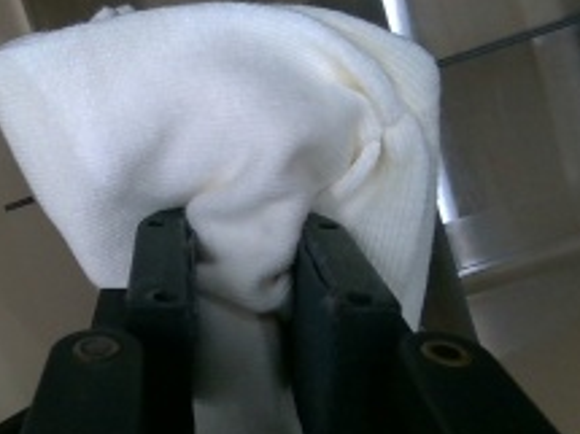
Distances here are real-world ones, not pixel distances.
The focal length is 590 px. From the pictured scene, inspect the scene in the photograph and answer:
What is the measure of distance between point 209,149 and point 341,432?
0.149ft

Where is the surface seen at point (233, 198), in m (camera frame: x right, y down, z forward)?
(-0.009, -0.003, 0.094)

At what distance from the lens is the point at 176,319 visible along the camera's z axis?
71 millimetres

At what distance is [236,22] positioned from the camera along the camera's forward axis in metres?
0.09

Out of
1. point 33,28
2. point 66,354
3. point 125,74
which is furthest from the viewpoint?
point 33,28

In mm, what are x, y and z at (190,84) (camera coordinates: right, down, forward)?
(-16, -21, 92)

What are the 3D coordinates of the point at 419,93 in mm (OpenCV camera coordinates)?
(21, -21, 105)

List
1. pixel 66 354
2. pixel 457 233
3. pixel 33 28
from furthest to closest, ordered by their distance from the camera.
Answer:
pixel 457 233, pixel 33 28, pixel 66 354

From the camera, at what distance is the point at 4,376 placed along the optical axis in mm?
80

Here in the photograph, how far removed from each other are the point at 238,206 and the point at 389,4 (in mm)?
84

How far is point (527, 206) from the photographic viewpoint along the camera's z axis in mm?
164

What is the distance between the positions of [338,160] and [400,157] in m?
0.01

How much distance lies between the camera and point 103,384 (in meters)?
0.06

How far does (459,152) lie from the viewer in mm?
160

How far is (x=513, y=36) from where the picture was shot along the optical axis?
15.8 cm

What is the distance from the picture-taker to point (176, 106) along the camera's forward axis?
9.2 cm

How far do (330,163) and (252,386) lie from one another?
0.04 meters

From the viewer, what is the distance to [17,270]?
0.324ft

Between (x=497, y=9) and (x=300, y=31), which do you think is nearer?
(x=300, y=31)

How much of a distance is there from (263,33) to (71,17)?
73 millimetres

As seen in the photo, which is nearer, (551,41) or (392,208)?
(392,208)

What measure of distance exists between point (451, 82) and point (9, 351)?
0.12 metres
